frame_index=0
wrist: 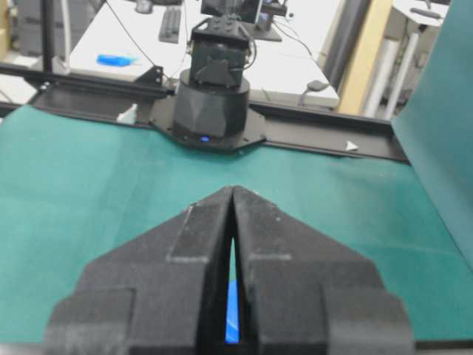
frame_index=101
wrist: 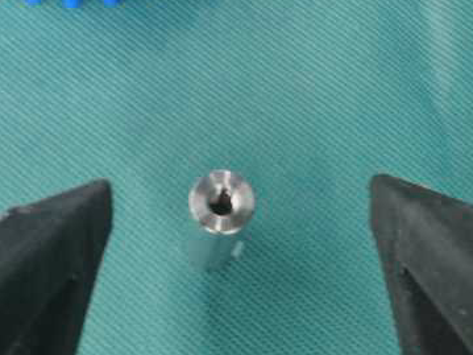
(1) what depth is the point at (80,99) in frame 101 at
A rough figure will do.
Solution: About 19 centimetres.
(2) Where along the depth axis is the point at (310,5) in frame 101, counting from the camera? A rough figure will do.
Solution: About 20 centimetres.
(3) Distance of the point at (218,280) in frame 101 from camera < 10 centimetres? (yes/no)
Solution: No.
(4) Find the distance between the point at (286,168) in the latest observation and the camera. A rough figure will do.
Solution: About 19 centimetres.
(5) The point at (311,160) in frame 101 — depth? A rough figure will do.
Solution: About 19 centimetres.
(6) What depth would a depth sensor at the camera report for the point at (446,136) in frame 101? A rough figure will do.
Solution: About 19 centimetres.
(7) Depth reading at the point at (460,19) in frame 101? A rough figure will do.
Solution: About 20 centimetres.
